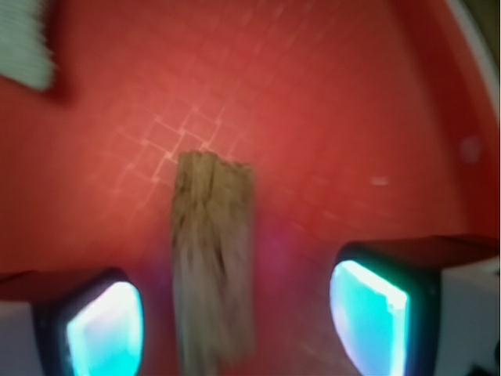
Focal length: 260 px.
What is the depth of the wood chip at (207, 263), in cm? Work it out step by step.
Actual span ≈ 2.1 cm
Edge pixels: (172, 263), (251, 263)
Apparent span = 251 − 172 = 79 px
Distance from the camera = focal length × actual span ÷ apparent span = 260 × 2.1 ÷ 79 = 6.9 cm
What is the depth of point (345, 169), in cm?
8.4
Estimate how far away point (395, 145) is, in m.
0.09
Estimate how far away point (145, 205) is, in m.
0.07
